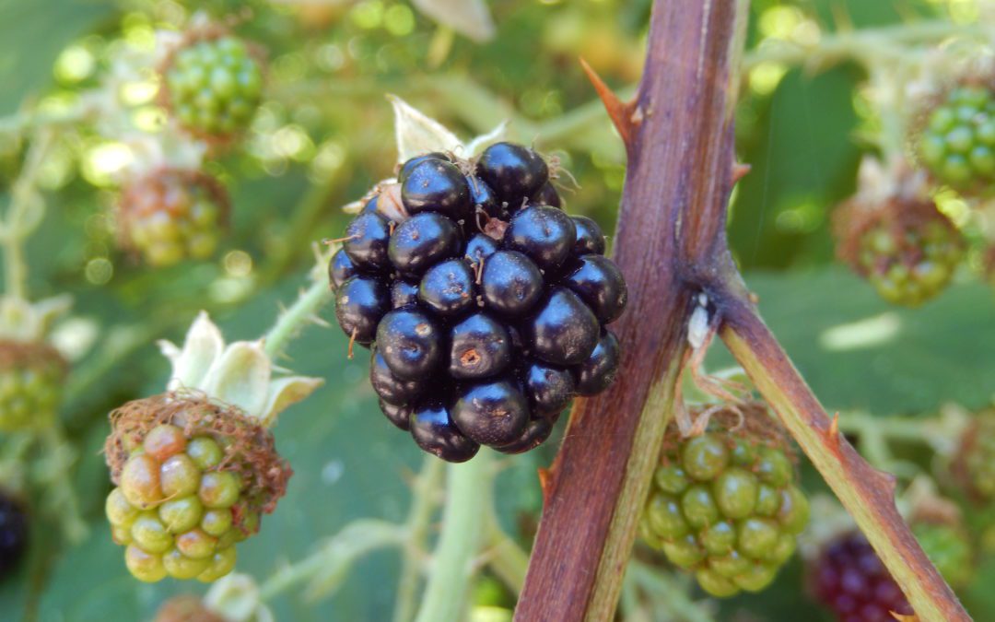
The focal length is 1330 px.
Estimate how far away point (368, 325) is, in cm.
8.7
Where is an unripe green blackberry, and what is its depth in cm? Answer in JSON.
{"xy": [725, 510], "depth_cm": 10.3}
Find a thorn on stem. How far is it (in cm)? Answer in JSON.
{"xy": [614, 106], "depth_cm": 9.3}
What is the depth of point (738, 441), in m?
0.105
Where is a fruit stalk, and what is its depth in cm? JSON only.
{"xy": [298, 315], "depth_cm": 10.5}
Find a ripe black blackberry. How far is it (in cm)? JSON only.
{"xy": [477, 300], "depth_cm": 8.6}
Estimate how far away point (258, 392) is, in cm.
10.7
